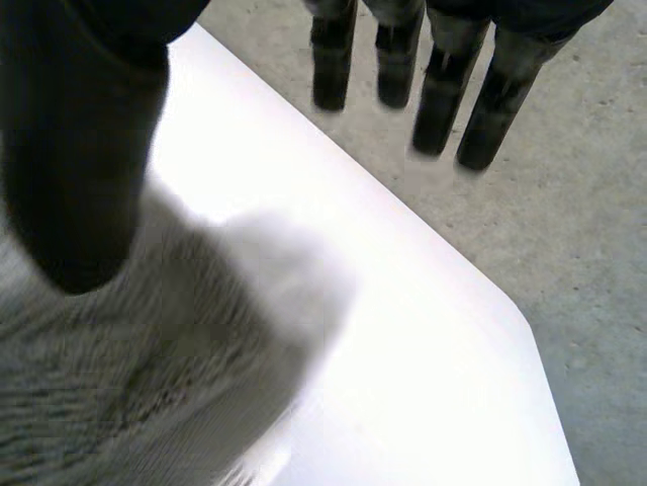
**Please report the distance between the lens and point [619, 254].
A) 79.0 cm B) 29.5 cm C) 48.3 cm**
C

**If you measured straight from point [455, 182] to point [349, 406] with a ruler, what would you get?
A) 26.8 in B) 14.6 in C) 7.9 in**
B

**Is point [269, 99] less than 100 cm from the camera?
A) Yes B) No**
A

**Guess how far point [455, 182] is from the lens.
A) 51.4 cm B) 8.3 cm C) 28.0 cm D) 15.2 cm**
A

